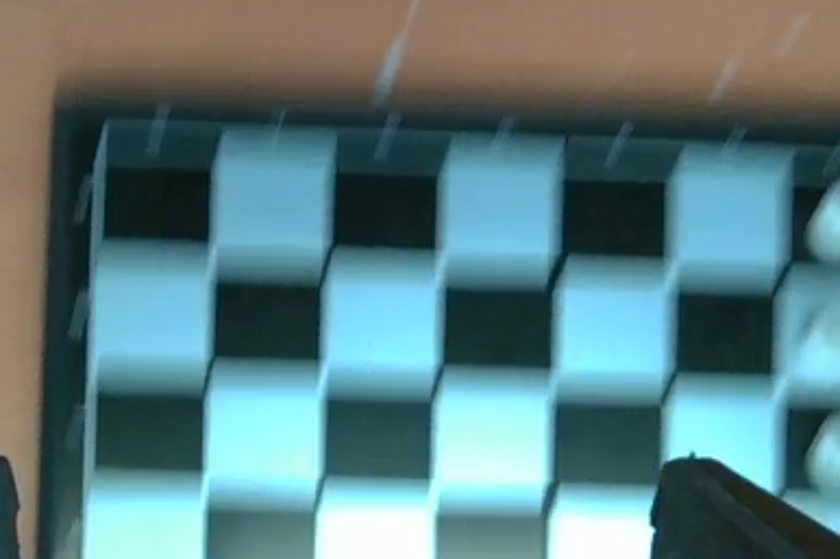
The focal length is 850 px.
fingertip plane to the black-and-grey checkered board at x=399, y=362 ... 12.4 centimetres
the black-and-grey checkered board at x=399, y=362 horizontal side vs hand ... right
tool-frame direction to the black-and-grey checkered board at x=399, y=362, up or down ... down
